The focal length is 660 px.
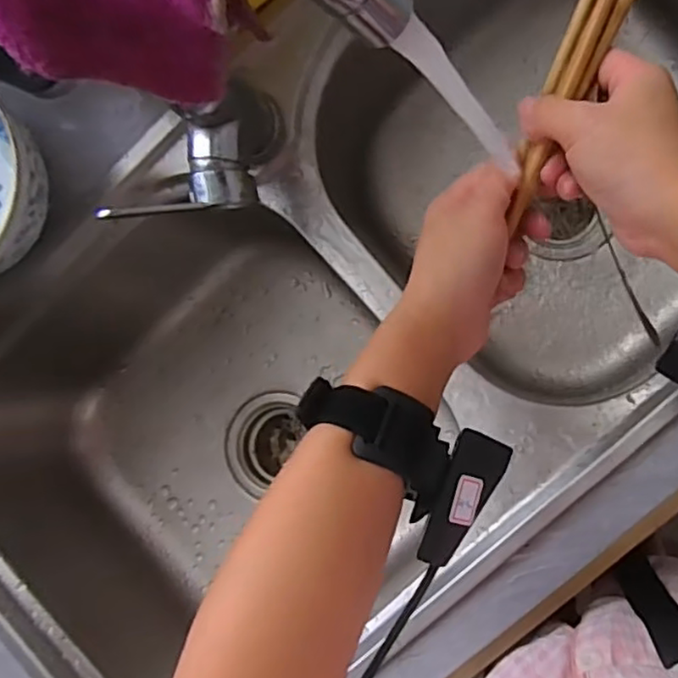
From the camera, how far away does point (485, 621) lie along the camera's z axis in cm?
42.8

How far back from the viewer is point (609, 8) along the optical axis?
0.328 meters

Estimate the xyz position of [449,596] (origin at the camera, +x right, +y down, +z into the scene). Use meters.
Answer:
(0.080, 0.182, 0.437)

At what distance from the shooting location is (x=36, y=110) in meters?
0.589

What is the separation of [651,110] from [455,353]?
0.471ft

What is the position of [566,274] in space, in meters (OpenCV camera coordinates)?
(0.211, -0.057, 0.578)

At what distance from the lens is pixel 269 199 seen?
516mm

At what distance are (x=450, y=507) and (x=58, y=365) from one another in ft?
1.527

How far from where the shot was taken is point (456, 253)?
1.077 feet

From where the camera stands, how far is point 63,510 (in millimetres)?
657

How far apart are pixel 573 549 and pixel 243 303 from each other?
406 mm

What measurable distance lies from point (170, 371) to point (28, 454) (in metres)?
0.142

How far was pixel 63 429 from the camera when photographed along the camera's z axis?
0.671 metres

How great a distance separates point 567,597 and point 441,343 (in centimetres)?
22.7

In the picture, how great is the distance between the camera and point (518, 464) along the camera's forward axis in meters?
0.447

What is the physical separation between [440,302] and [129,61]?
15.7cm

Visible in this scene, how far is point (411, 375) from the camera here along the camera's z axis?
0.314 m

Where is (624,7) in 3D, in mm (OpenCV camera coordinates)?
(145, -163, 325)
